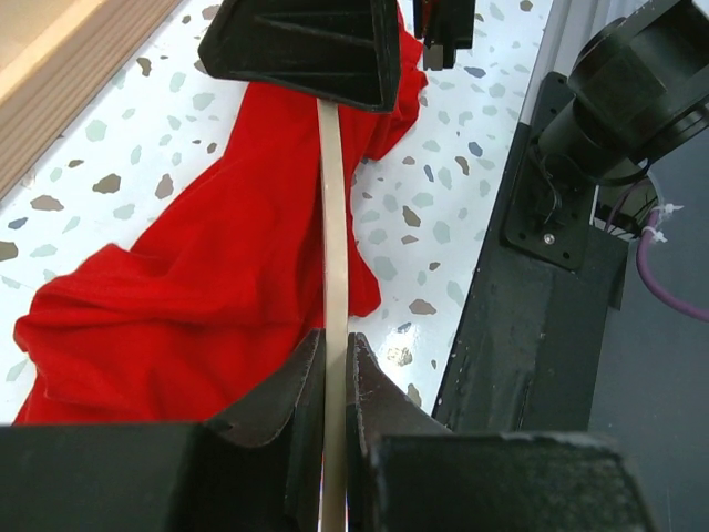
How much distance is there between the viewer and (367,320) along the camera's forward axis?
0.31 meters

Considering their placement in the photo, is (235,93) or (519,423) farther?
(235,93)

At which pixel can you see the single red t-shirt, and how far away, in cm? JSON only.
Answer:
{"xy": [199, 277], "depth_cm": 22.4}

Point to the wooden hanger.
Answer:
(332,222)

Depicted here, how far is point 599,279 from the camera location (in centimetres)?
35.6

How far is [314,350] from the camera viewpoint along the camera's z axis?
0.12 m

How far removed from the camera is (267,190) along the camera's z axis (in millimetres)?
257

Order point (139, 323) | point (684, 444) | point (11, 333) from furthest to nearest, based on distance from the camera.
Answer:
point (684, 444), point (11, 333), point (139, 323)

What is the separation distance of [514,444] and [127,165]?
0.35m

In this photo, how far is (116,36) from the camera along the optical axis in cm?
32.1

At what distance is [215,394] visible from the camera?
0.21 m

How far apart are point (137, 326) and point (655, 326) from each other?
1.243ft

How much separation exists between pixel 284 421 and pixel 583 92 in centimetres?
30.7

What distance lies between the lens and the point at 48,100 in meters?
0.29

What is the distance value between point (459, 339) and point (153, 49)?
0.34 metres

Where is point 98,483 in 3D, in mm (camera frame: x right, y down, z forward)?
(-19, 15, 30)

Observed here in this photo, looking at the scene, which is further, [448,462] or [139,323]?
[139,323]

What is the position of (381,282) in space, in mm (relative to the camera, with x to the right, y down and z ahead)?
(15, 9, 325)

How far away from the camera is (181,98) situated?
0.34 metres
